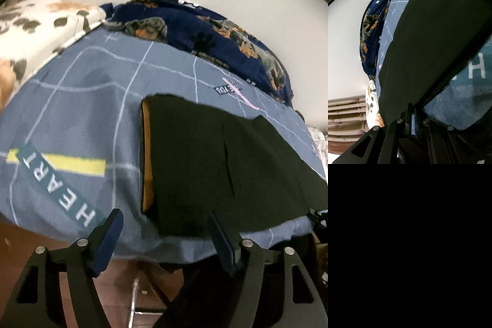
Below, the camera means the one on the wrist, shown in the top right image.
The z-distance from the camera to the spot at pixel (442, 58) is 2.7 inches.
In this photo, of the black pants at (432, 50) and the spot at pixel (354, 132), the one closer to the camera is the black pants at (432, 50).
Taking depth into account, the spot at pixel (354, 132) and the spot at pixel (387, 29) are 51.0 inches apart.
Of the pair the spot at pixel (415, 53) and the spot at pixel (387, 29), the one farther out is the spot at pixel (387, 29).
